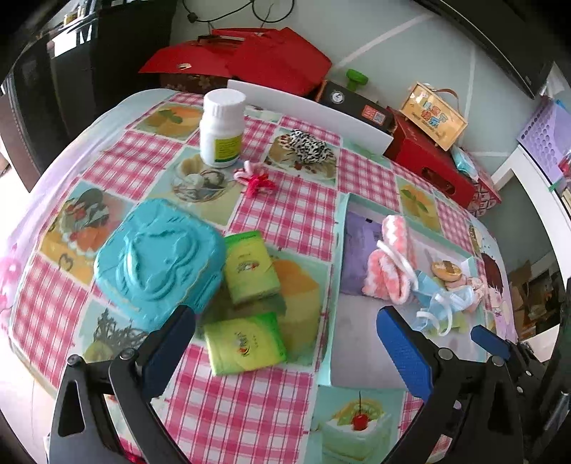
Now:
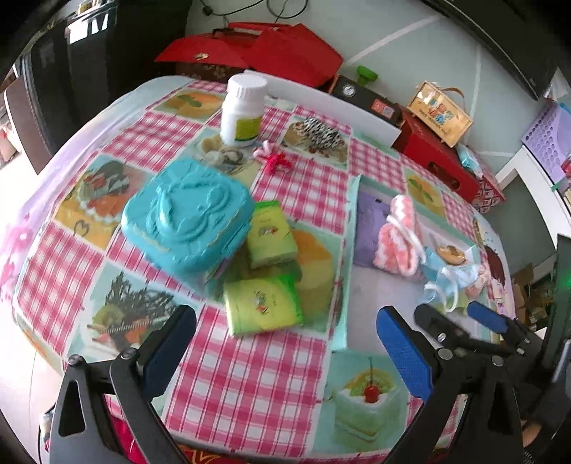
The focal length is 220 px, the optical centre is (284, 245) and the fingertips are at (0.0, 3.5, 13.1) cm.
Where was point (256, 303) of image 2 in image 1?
[237, 345]
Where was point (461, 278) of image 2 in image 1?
[456, 302]
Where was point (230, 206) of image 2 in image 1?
[198, 257]
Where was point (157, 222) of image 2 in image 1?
[126, 277]
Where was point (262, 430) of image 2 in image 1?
[251, 460]
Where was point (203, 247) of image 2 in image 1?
[173, 306]
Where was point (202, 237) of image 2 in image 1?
[171, 295]
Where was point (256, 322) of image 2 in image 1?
[237, 364]
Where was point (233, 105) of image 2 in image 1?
[210, 124]
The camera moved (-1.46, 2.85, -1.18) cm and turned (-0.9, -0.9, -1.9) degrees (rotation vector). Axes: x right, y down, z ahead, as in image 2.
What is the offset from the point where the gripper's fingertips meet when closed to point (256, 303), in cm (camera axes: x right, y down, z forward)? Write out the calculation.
Match in image 1: (237, 345)
Lens distortion: too large to triangulate
Estimated depth ≈ 17.3 cm
Right of the camera ≈ -2.3 cm
Down from the camera ≈ 4.7 cm
Offset = (right, down, depth) − fingertips = (-2.3, 4.7, 17.3) − (0.0, 3.5, 13.1) = (-2.3, 1.2, 4.2) cm
If I closed now, would that point be between the fingertips? no
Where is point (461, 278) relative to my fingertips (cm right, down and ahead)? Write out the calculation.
Match in image 1: (456, 302)
Lens distortion: too large to triangulate
Estimated depth ≈ 19.1 cm
Right of the camera ≈ 20.6 cm
Down from the camera ≈ 3.8 cm
Offset = (right, down, depth) − fingertips = (20.6, 3.8, 19.1) − (0.0, 3.5, 13.1) = (20.6, 0.3, 6.0) cm
If I closed now, would that point be between the fingertips? no
